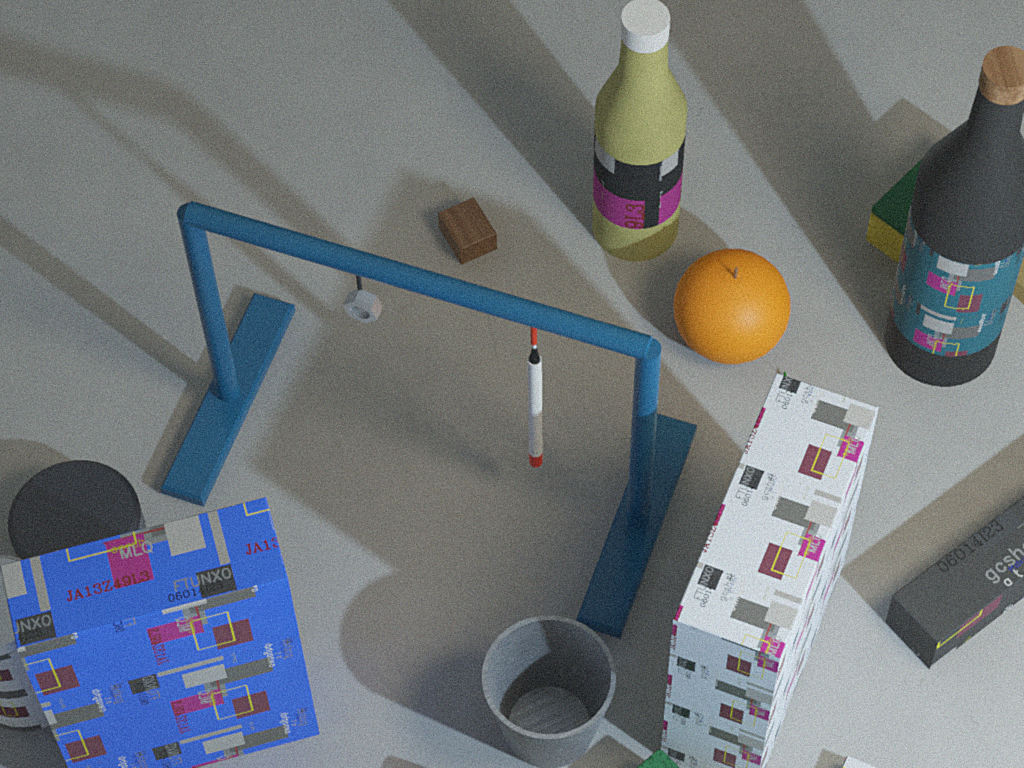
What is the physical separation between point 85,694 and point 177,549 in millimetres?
110

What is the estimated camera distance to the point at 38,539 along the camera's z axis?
5.331 ft

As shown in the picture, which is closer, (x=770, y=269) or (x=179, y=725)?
(x=179, y=725)

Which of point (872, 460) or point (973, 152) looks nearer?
point (973, 152)

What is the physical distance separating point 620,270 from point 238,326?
0.265m

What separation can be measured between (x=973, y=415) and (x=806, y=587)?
33.2cm

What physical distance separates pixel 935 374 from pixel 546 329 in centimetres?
34.6

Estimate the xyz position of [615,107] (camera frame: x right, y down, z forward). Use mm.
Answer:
(66, -177, 1638)

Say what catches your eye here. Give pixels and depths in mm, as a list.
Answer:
- box (165, 643): 1426 mm
- can (72, 508): 1636 mm

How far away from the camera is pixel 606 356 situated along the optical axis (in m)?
1.728

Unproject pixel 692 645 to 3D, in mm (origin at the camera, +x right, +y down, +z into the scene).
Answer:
(101, 146, 1426)

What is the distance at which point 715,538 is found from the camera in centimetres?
143.2

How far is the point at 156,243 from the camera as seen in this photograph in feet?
5.838

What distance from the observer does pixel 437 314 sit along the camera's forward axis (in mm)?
1747

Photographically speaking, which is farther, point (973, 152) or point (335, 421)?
point (335, 421)

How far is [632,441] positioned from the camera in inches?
61.26

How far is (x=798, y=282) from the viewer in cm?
175.6

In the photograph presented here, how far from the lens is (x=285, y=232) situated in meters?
1.503
